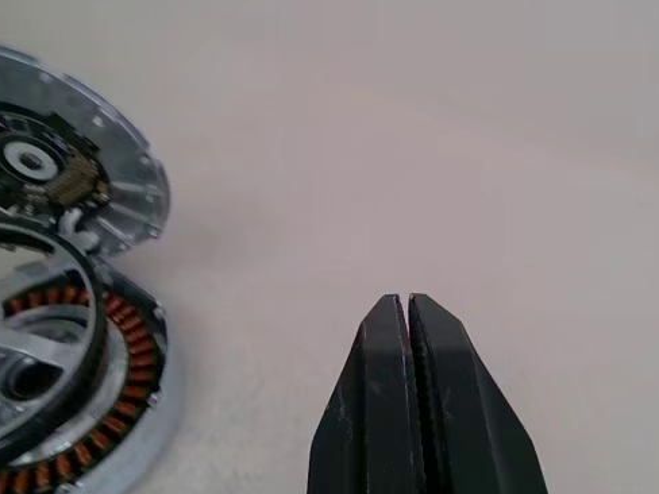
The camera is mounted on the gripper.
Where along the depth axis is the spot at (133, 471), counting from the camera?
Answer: 7.1 inches.
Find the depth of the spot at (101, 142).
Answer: 6.4 inches.
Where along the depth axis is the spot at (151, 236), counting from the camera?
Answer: 7.6 inches.
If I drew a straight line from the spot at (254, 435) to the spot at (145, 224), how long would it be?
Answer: 3.4 inches.
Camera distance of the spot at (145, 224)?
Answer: 7.5 inches.
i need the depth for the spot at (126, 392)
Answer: 7.0 inches.
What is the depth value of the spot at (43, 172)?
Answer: 6.8 inches.
